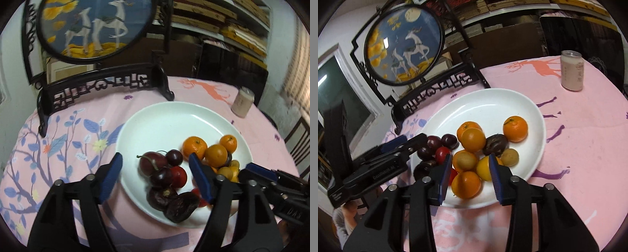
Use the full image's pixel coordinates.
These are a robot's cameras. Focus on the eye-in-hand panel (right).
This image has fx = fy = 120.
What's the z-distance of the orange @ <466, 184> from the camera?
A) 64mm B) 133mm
B

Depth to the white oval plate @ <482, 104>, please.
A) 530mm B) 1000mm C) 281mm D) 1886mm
C

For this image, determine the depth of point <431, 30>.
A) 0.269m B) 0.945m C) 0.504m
A

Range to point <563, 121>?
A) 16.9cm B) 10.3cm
A

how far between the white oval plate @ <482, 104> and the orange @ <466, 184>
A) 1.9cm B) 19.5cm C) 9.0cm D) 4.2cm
B

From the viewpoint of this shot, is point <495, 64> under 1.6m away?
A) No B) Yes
B

